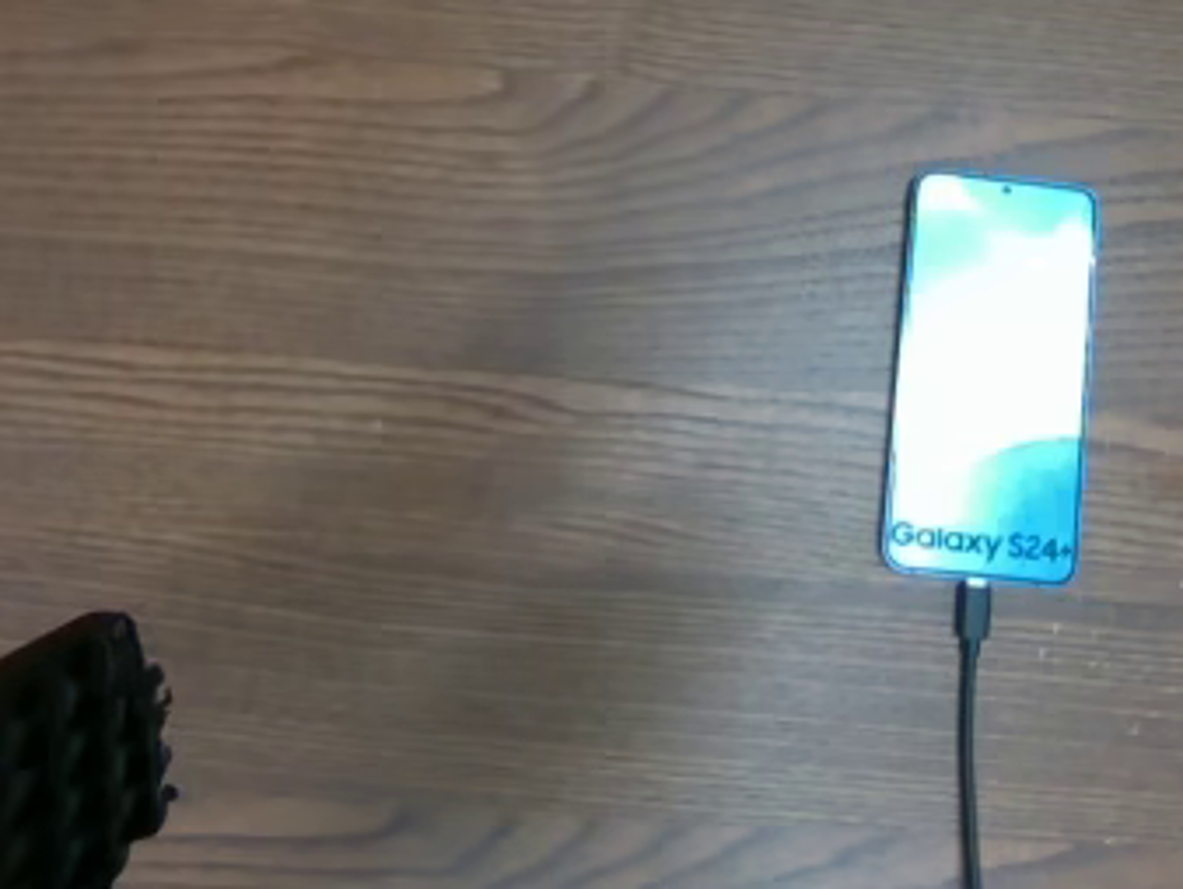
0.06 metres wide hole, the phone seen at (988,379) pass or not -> No
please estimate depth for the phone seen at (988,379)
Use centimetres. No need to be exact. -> 45
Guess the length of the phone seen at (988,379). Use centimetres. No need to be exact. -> 15
